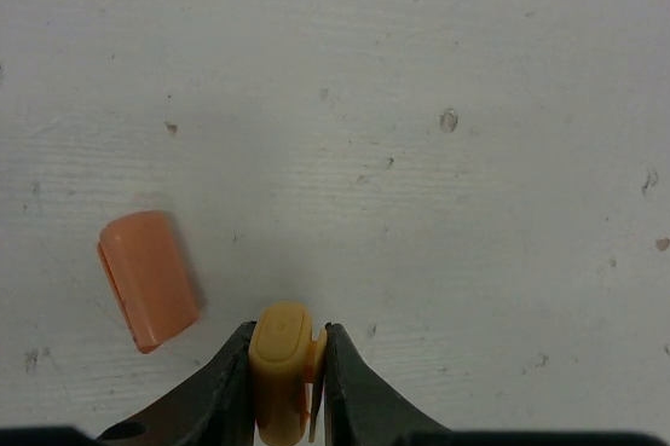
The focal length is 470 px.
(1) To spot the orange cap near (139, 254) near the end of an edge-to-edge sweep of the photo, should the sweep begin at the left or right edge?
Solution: right
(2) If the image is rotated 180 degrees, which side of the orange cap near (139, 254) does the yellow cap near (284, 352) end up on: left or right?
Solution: left
